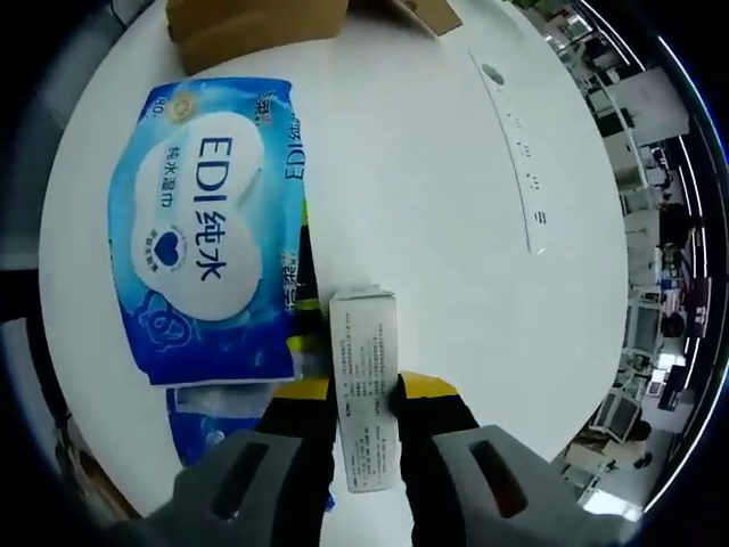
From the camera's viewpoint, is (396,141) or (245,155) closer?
(245,155)

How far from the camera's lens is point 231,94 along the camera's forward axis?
9.3cm

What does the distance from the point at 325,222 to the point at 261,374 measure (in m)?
0.100

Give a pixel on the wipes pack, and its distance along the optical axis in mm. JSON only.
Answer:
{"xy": [211, 222], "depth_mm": 96}

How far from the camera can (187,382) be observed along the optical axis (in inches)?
3.56

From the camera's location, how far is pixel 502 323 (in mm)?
194

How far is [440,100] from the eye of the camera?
183 millimetres

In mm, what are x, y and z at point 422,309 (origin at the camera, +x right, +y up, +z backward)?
(41, -29, -171)

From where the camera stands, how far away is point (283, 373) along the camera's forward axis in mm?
110

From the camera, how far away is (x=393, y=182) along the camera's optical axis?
0.167 m

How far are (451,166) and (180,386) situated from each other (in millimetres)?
248

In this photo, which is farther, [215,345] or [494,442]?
[215,345]

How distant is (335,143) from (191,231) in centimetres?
11.5

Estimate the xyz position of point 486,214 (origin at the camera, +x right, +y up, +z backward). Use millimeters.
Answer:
(108, 49, -191)

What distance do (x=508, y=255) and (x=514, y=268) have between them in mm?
15

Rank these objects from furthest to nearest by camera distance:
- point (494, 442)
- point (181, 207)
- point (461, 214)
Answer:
point (461, 214)
point (181, 207)
point (494, 442)

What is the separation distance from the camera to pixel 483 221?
189mm

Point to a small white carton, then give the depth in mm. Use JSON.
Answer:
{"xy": [365, 388], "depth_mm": 97}

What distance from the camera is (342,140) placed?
157 mm
